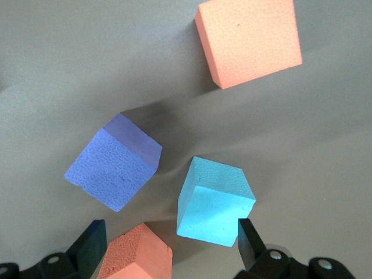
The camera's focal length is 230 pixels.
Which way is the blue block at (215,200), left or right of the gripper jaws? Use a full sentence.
Compared with the jaws, the blue block at (215,200) is off to the right.
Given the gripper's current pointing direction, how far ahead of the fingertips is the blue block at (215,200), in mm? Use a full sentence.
Moving straight along its axis, the tool tip reaches the level of the blue block at (215,200) after 39 mm.
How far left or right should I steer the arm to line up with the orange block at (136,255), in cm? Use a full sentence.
The lateral shift required before the jaws line up with the orange block at (136,255) is 4.4 cm left.
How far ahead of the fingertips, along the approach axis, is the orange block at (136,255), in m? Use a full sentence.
In the gripper's forward direction, the gap from the tips to the orange block at (136,255) measures 0.072 m.
